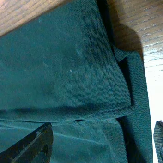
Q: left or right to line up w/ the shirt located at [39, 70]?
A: Hmm, left.
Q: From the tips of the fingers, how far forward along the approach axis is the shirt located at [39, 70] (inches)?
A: About 4.1 inches, forward only.
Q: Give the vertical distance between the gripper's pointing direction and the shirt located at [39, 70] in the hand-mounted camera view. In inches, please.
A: Go 0.1 inches up.
